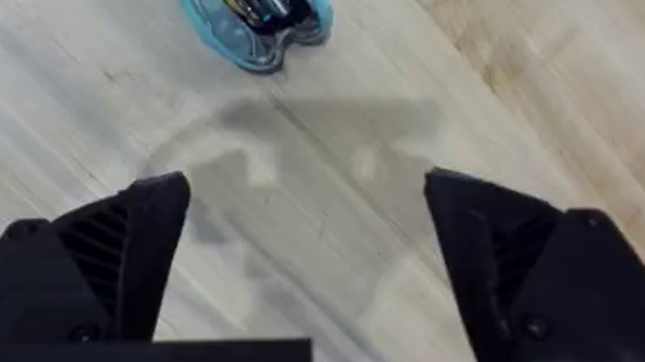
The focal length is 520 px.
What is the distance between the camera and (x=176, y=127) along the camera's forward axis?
39.1 cm

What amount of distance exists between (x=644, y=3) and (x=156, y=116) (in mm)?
404

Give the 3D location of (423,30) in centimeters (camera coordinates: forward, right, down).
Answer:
(40.6, 7.9, -11.9)

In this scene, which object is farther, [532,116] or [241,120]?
[532,116]

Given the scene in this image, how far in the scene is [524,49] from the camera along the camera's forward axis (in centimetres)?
42.2

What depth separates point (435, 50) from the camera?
41.1 centimetres

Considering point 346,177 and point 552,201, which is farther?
point 552,201

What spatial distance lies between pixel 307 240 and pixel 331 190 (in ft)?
0.147

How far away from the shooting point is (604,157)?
1.477ft

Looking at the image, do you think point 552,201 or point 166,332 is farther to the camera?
point 552,201

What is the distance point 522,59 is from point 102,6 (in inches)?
12.93

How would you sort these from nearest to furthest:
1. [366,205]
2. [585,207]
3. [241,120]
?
[241,120] < [366,205] < [585,207]

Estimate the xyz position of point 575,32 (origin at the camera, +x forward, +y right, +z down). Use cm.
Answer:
(42.5, 20.6, -12.2)

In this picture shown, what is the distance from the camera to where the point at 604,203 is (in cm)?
45.8

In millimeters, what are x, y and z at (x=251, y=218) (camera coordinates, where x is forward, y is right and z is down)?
(413, -56, 30)

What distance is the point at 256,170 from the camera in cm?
40.7

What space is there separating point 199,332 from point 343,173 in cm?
17.3

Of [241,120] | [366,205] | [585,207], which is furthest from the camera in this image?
[585,207]

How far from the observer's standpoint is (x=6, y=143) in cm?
37.4

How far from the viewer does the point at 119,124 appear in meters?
0.384

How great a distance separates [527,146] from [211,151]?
0.845 feet

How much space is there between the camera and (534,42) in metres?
0.422

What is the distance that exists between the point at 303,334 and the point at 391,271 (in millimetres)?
90
